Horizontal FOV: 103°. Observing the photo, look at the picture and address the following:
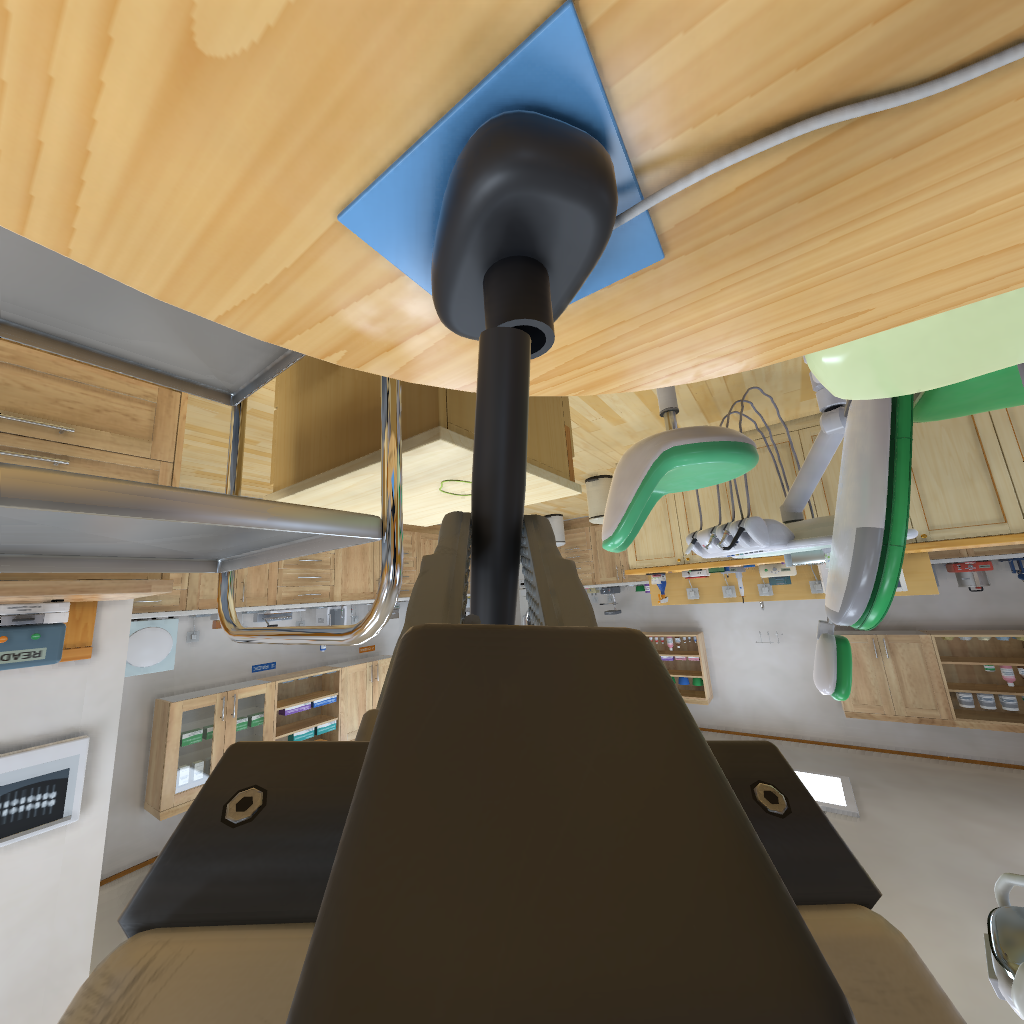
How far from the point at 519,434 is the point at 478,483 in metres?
0.025

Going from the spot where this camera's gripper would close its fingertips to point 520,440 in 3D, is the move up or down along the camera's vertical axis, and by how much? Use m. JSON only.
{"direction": "up", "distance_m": 0.036}

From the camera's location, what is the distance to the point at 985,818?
8.725 ft

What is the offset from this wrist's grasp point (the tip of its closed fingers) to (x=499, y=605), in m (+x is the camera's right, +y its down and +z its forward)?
(0.002, 0.028, -0.015)

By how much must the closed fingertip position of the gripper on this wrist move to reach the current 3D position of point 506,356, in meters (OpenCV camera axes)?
(0.005, -0.067, -0.017)

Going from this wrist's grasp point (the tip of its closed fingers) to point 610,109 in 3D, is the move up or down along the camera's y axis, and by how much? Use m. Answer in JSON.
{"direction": "up", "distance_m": 0.159}

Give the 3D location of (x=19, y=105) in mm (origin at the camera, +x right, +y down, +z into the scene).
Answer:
(-171, -141, 139)

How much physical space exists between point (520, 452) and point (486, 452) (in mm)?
13

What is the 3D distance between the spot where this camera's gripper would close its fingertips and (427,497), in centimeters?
64.5

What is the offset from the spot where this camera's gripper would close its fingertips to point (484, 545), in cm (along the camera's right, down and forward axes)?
(-0.4, 0.5, -1.5)

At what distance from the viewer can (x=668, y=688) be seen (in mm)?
42

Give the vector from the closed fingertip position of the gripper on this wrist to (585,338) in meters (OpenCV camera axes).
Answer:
(0.060, -0.134, 0.122)

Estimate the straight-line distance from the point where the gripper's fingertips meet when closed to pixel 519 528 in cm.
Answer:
1.5

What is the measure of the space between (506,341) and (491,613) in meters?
0.104

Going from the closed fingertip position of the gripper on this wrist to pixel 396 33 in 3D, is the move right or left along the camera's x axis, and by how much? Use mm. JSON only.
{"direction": "left", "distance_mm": 30}

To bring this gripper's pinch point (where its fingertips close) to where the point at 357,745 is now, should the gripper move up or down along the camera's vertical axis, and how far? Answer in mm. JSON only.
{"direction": "down", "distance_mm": 25}

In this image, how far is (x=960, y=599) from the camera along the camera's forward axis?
11.688 feet

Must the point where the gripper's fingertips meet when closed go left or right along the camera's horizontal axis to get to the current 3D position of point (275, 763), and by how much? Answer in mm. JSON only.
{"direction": "left", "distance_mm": 25}

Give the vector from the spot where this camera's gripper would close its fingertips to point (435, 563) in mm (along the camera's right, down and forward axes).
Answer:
(-17, 8, -45)

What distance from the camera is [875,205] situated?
7.89 inches
